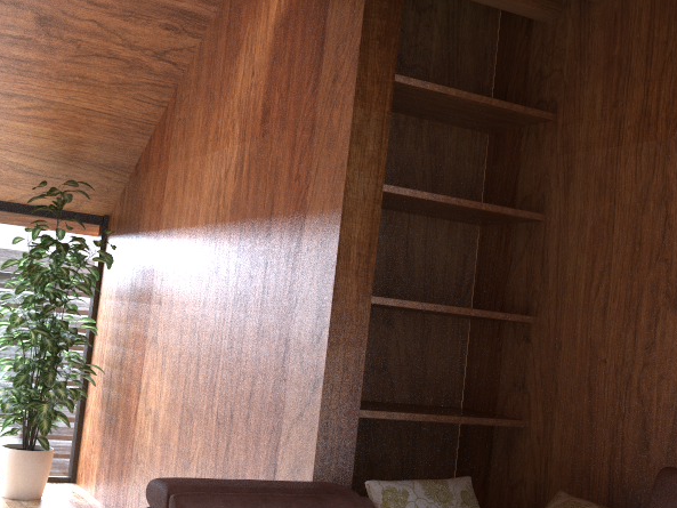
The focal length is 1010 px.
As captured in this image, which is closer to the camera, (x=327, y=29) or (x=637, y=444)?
(x=637, y=444)

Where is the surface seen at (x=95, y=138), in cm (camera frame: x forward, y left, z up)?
(538, 129, 61)

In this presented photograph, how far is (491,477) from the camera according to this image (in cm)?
380

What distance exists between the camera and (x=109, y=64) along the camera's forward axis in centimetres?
493

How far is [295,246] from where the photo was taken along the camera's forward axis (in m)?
3.61

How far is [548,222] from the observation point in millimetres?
3696

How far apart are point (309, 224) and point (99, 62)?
1.92 metres

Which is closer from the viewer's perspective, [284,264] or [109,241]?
[284,264]

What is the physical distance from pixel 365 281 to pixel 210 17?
77.9 inches

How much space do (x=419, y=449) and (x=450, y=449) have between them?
144mm

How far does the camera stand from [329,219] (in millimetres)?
3398

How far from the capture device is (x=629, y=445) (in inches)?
126

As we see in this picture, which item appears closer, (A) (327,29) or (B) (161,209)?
(A) (327,29)

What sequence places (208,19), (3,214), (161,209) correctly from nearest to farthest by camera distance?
(208,19) < (161,209) < (3,214)

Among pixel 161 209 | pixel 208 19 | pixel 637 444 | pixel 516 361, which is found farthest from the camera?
pixel 161 209

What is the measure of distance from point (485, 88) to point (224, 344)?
1484 millimetres

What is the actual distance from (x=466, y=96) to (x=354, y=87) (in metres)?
0.44

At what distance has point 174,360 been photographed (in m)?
4.62

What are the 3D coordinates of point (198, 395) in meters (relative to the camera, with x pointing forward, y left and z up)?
(4.28, 0.59, -0.60)

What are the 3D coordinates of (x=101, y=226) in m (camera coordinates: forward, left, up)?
(5.99, 1.40, 0.16)

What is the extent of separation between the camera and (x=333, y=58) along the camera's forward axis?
353 centimetres

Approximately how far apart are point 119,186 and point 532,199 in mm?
2792

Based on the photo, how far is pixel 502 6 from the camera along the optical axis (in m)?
3.74
